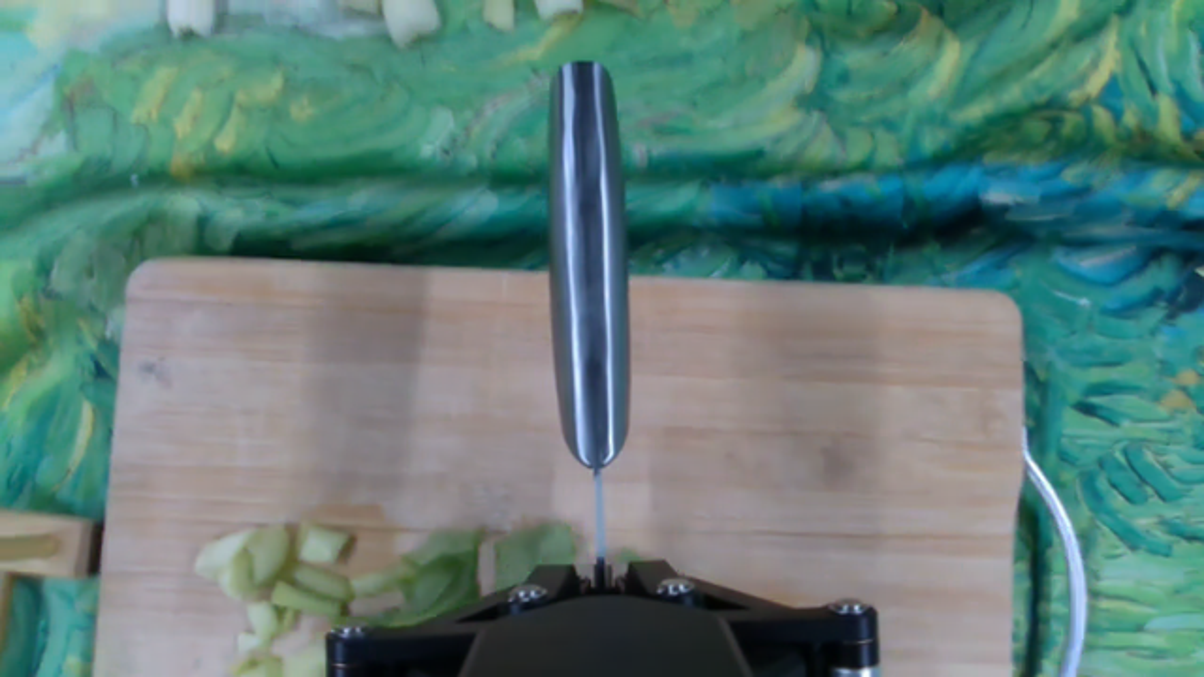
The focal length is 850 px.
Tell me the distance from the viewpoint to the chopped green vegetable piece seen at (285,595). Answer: 308 mm
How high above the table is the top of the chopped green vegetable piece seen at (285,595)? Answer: 16 mm
